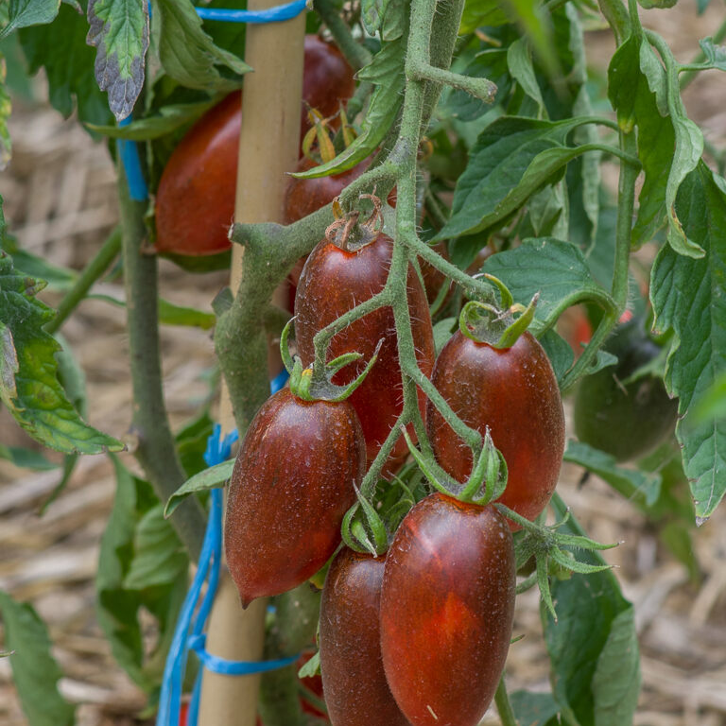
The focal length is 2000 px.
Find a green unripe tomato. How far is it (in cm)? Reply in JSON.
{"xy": [625, 399], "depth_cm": 70.2}
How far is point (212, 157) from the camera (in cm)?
62.2
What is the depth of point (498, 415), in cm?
51.0
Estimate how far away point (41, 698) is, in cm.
72.1
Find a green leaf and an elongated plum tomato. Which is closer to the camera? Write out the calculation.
Green leaf: at (709, 319), depth ≈ 55.8 cm
Elongated plum tomato: at (448, 615), depth ≈ 50.0 cm
Comparison: 50.0 < 55.8
Answer: elongated plum tomato
